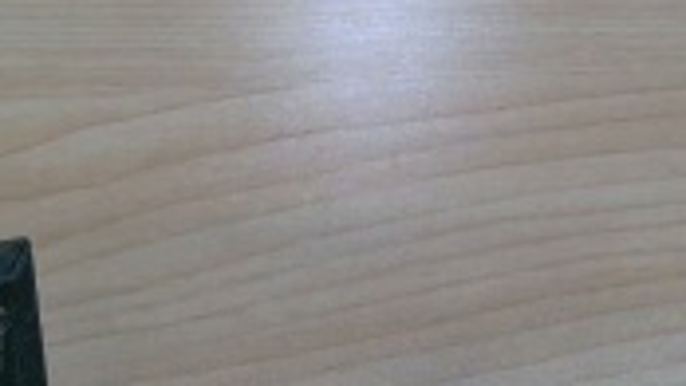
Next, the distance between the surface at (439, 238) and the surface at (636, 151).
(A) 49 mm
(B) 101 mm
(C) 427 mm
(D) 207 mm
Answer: (A)
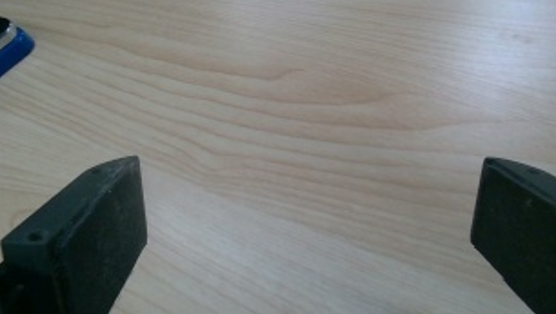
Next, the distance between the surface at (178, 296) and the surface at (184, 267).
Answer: 11 mm
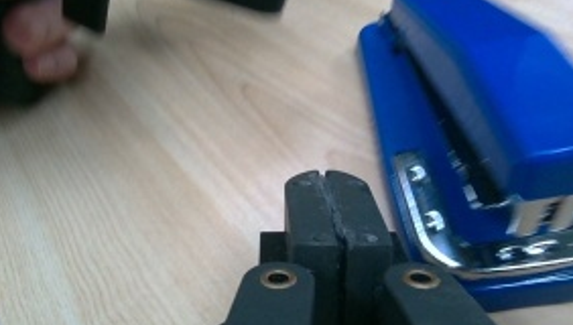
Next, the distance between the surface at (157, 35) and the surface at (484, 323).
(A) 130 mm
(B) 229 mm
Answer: (B)
